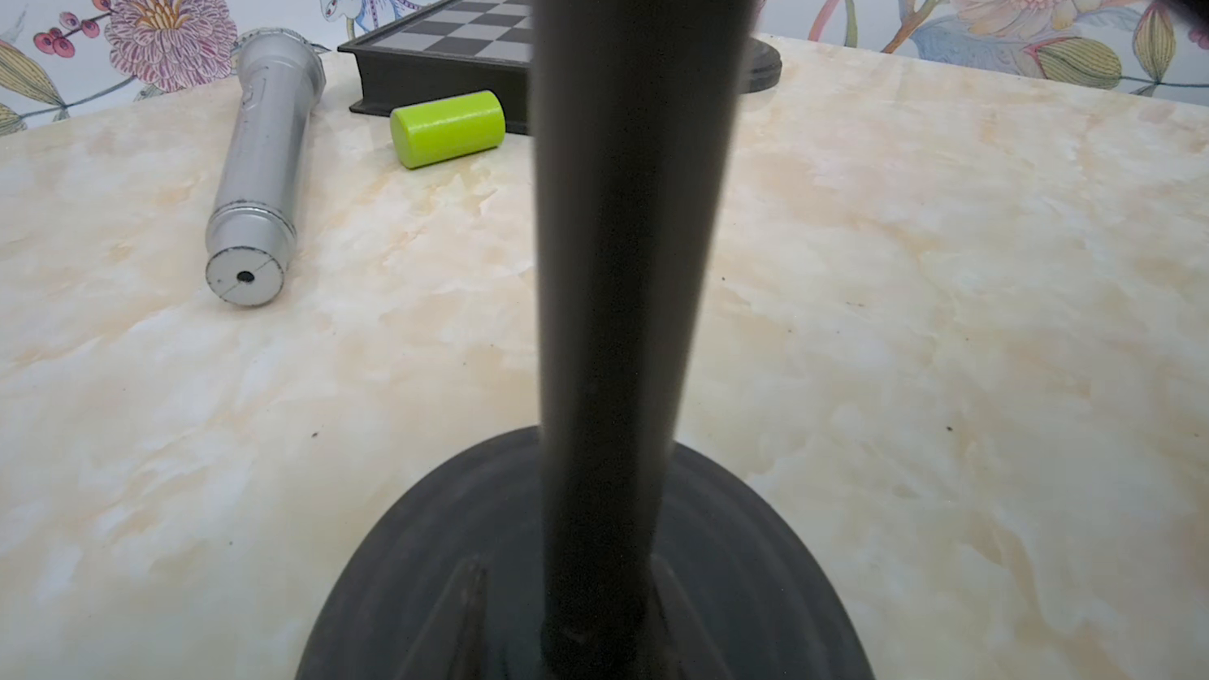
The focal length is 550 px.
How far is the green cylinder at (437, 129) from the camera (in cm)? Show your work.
Physical size ≈ 6.2 cm
Edge pixels: (392, 142), (502, 112)
Size in pixels = √((502 − 392)² + (142 − 112)²) = 114 px
Distance = focal length × physical size / size in pixels = 550 × 6.2 / 114 = 29.9 cm
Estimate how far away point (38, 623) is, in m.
0.124
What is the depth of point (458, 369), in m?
0.187
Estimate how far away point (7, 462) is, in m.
0.157
